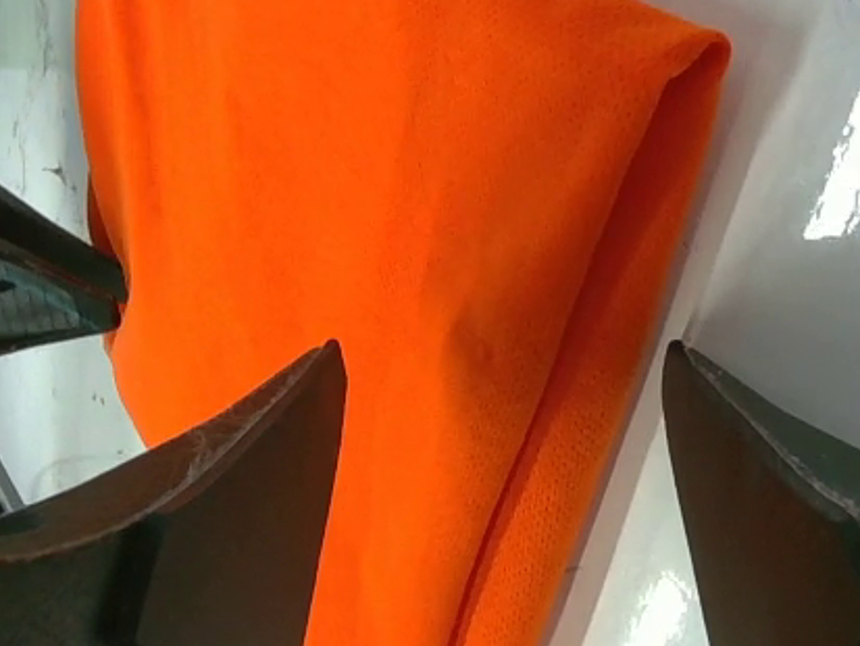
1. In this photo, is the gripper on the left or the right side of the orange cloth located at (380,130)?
right
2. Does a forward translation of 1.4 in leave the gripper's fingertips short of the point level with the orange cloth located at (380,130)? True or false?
true
